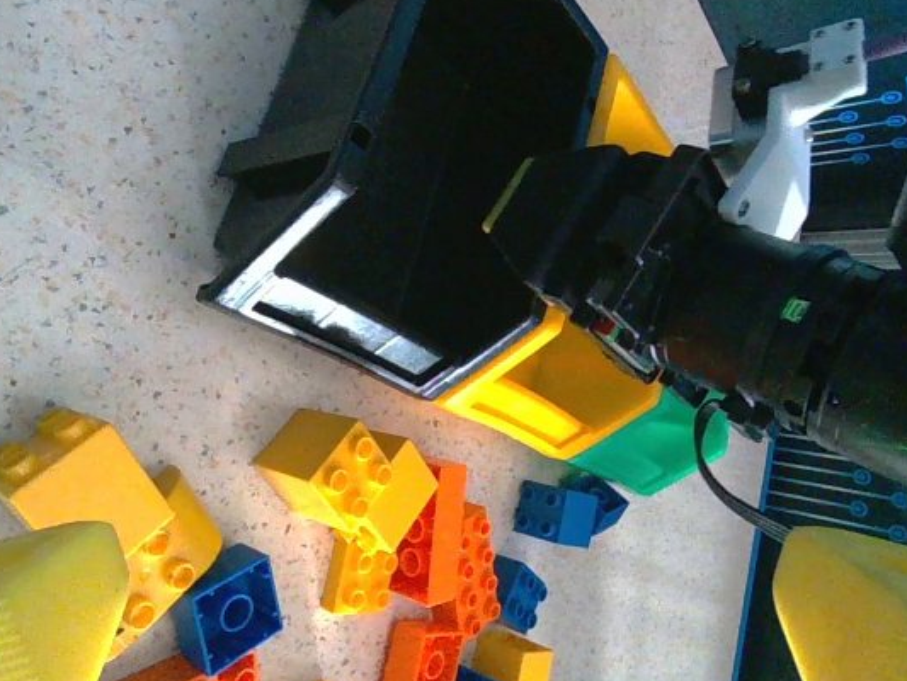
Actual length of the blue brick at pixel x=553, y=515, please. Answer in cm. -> Roughly 4.7 cm.
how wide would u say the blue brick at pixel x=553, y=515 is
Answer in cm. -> Roughly 3.0 cm.
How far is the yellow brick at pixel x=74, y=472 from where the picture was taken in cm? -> Roughly 18.6 cm.
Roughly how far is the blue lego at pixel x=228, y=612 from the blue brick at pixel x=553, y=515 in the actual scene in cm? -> Roughly 20.4 cm.
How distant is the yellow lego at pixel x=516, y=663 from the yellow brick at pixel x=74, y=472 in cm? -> Roughly 26.9 cm.
